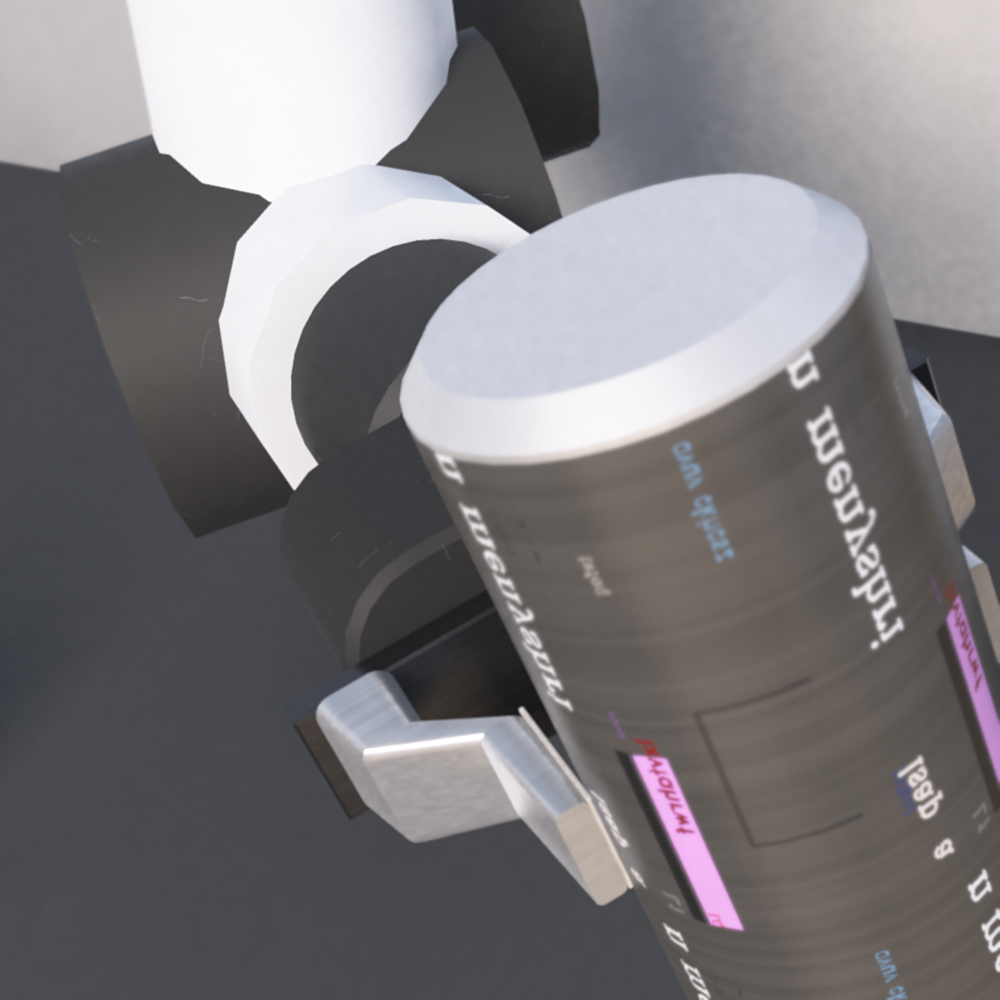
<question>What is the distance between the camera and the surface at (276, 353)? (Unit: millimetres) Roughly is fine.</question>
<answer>Its depth is about 330mm.</answer>
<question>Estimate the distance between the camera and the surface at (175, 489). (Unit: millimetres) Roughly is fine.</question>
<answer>Close to 370mm.</answer>
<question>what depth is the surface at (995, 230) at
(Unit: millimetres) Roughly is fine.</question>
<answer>It's 594mm away.</answer>
